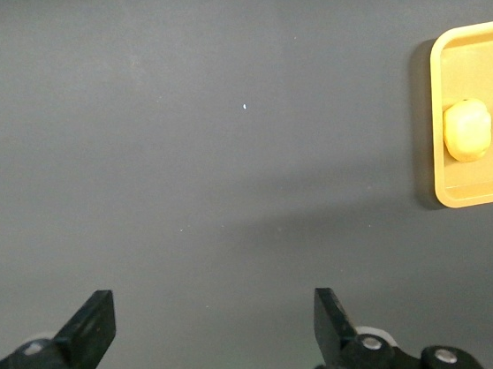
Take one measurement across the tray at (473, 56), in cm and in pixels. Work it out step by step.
Actual span ≈ 26.0 cm
Edges: (473, 26), (473, 204)
Apparent span = 204 − 26 = 178 px
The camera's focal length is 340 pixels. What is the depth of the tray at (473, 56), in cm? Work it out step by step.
Distance from the camera = focal length × actual span / apparent span = 340 × 26.0 / 178 = 49.7 cm
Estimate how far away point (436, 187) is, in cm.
52.3
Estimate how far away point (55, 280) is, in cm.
56.9
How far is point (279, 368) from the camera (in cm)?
61.3
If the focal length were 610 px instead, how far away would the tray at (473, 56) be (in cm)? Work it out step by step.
Distance from the camera = focal length × actual span / apparent span = 610 × 26.0 / 178 = 89.1 cm
